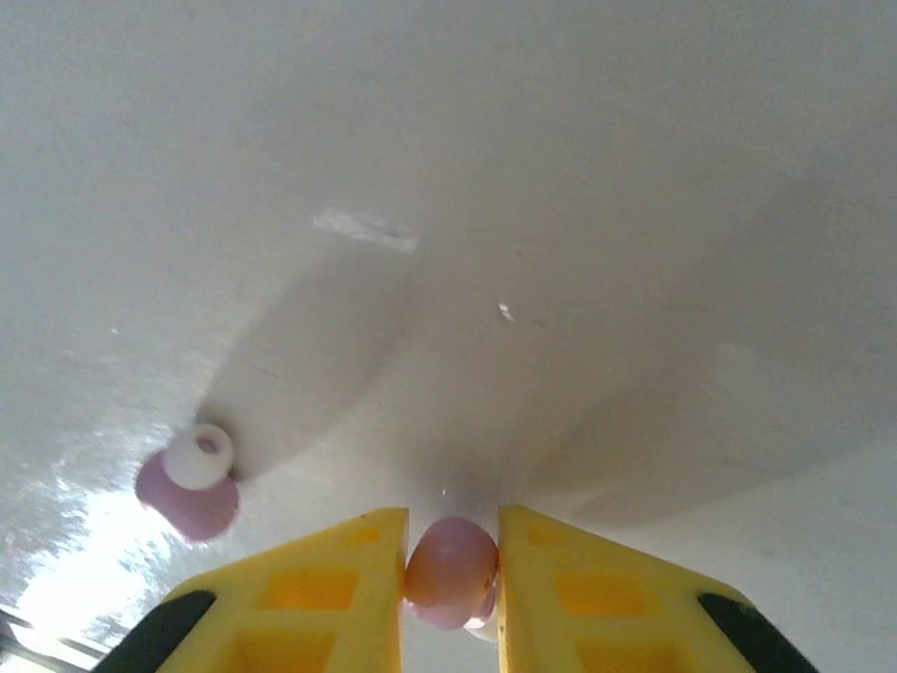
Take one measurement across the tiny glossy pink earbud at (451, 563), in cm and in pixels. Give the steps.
Physical size ≈ 1.7 cm
Opposite edges: (446, 629), (456, 516)
Apparent size = √((456 - 446)² + (629 - 516)²) = 113 px
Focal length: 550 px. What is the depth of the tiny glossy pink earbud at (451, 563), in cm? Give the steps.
Distance = focal length · physical size / apparent size = 550 · 1.7 / 113 = 8.3 cm
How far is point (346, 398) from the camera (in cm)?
9.4
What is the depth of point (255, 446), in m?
0.108
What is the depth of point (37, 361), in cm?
11.3
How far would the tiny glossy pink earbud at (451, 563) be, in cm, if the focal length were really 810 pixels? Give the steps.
Distance = focal length · physical size / apparent size = 810 · 1.7 / 113 = 12.2 cm
